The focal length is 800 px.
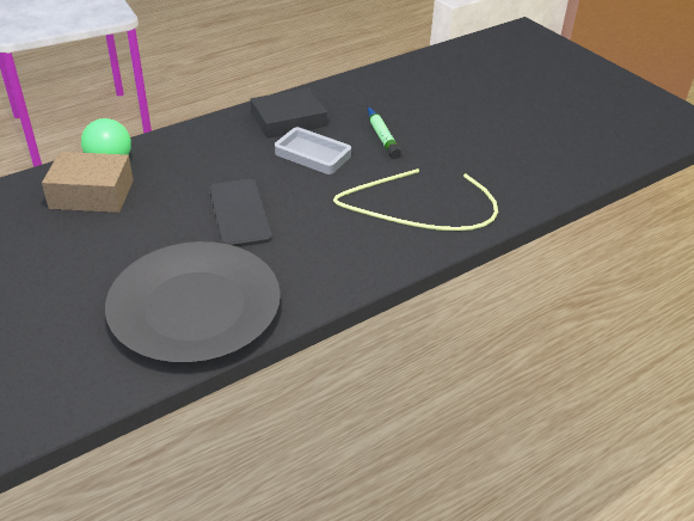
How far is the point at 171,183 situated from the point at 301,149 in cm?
20.7

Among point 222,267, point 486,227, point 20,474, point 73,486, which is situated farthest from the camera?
point 73,486

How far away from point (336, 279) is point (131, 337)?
0.264 metres

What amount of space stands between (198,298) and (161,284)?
2.13 inches

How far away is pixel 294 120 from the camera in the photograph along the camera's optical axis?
4.120 ft

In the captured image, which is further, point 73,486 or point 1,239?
point 73,486

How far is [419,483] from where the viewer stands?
179.1 centimetres

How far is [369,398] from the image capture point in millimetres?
1969

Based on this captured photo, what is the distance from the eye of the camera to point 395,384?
2.006 metres

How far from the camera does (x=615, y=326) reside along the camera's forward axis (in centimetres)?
218.1

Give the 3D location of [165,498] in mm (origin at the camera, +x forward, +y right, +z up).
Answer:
(1742, -399, -524)

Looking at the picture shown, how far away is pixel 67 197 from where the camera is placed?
1092 mm

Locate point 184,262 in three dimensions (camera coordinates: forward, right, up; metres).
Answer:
(1.016, -0.208, -0.002)

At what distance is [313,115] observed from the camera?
4.149 ft

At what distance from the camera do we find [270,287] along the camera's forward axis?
38.48 inches

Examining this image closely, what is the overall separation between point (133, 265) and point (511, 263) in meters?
1.566

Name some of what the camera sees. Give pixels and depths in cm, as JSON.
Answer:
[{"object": "marker", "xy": [384, 134], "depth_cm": 124.3}, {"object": "tray", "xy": [313, 151], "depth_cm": 122.8}, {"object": "phone", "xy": [240, 213], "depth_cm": 109.8}]

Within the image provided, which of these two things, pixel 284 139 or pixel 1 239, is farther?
pixel 284 139
